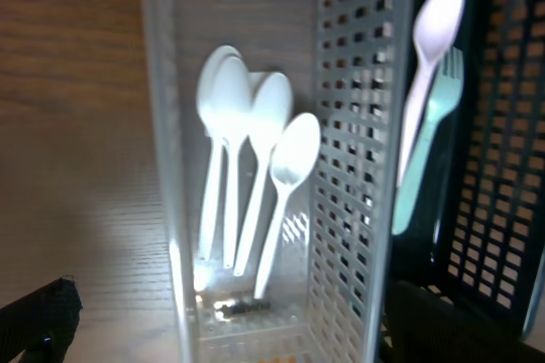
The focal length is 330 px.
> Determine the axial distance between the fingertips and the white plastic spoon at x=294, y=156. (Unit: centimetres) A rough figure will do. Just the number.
16
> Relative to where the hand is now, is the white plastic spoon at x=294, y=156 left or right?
right
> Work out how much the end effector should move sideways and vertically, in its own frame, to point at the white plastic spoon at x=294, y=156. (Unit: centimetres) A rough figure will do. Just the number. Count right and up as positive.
(5, -2)
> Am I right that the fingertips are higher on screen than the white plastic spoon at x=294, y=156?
no
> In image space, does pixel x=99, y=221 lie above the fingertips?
yes
